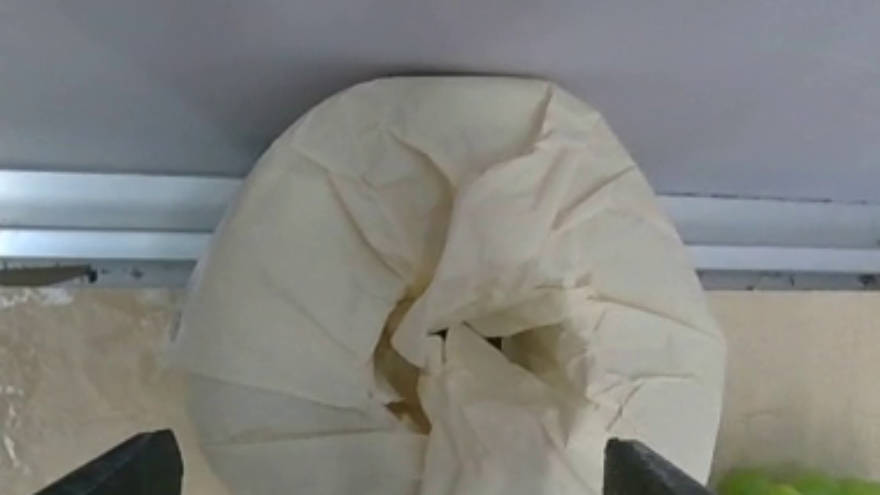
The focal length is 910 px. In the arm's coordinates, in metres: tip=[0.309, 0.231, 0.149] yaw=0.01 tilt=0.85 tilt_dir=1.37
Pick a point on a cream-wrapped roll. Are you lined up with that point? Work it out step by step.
Cream-wrapped roll: pixel (446, 293)
Spot straight below the gripper: (366, 449)
Error right in the image ≈ 0.018 m
Error up in the image ≈ 0.029 m
Image right, in the arm's axes = (cos(yaw), sin(yaw)) = (cos(0.01), sin(0.01)) = (1.000, 0.010)
Image up, in the arm's axes = (-sin(yaw), cos(yaw)) = (-0.010, 1.000)
Move = error right * image right + error up * image up = 0.018 * (1.000, 0.010) + 0.029 * (-0.010, 1.000) = (0.018, 0.029) m
Goal = tip + move = (0.309, 0.231) + (0.018, 0.029) = (0.327, 0.260) m
Length of the move = sqrt(0.018^2 + 0.029^2) = 0.034 m
Lined up (within 0.02 m)? 0.034 >= 0.02, so no
